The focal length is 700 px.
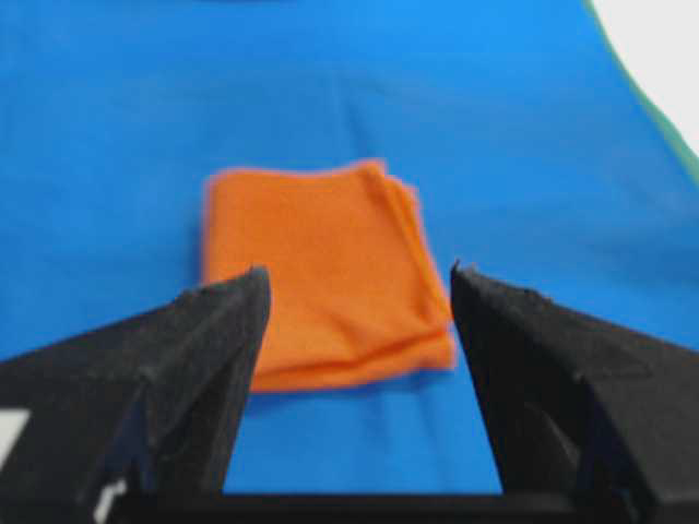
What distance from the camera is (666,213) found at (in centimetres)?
50.0

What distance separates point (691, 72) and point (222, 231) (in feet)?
1.40

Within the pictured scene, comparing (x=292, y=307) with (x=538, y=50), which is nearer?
(x=292, y=307)

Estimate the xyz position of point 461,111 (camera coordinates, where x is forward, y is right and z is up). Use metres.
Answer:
(0.559, 0.100, 0.117)

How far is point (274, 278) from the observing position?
1.434 ft

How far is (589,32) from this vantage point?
2.051 ft

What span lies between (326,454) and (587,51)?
429 mm

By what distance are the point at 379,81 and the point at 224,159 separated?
0.15 m

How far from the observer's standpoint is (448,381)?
41.7 cm

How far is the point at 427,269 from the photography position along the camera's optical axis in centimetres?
43.9

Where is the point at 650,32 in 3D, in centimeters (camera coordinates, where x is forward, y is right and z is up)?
(62.6, 28.4, 20.5)

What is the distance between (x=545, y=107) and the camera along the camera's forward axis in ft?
1.85

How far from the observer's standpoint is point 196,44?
1.980ft

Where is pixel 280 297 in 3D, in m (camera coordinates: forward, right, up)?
(0.429, -0.035, -0.025)

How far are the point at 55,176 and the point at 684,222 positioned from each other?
458 mm

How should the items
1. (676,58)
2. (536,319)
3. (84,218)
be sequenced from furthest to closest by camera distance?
(676,58) → (84,218) → (536,319)

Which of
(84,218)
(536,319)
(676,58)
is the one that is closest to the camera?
(536,319)

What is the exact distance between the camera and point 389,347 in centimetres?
41.4

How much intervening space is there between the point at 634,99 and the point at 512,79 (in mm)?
100

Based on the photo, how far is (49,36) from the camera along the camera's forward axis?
23.89 inches

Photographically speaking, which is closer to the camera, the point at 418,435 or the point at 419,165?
the point at 418,435

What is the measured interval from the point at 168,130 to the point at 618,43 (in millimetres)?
400

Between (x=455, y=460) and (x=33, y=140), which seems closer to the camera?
(x=455, y=460)
